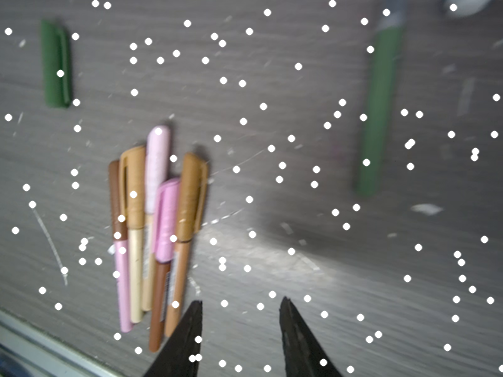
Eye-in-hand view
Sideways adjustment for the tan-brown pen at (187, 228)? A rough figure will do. 0.04 metres left
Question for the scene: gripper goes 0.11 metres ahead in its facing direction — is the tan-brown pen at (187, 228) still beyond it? no
